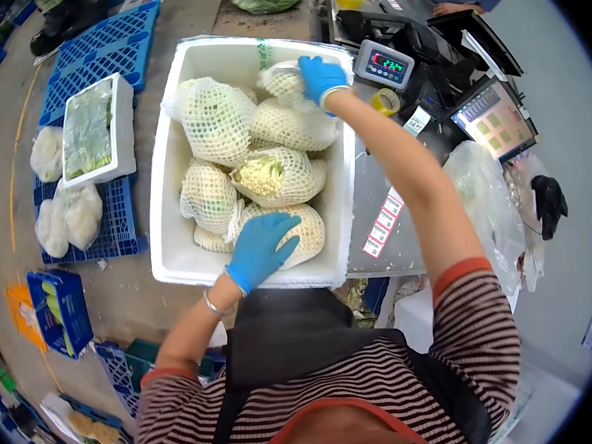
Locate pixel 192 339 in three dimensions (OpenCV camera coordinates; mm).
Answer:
(-171, 199, 317)

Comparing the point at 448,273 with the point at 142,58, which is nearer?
the point at 448,273

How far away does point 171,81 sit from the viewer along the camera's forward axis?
0.392 metres

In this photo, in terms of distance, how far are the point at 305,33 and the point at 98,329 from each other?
2429mm

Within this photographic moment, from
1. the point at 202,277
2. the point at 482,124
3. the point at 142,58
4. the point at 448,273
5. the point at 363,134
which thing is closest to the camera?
the point at 448,273

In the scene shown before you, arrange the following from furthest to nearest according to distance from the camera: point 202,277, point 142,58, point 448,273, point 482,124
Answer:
point 142,58 → point 482,124 → point 202,277 → point 448,273

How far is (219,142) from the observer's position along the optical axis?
424 mm

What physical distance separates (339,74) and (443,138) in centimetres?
69.5

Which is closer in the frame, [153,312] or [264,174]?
[264,174]

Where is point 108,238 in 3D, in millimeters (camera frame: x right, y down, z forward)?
(-1163, 108, 1063)

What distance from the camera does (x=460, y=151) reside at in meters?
0.657

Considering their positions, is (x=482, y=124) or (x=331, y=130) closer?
(x=331, y=130)

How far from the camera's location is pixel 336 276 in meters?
0.510

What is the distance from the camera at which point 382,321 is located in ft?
3.913

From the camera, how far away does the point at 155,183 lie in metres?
0.413

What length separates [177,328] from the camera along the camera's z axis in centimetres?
32.4

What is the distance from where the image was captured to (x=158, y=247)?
42.3 centimetres

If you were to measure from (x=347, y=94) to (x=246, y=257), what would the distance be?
0.319m

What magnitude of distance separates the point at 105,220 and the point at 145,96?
0.943 meters

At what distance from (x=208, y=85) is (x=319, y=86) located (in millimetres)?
231

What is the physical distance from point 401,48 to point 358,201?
69.7 centimetres

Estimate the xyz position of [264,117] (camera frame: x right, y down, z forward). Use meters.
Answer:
(-0.069, -0.239, 0.477)

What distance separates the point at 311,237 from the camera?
1.763ft
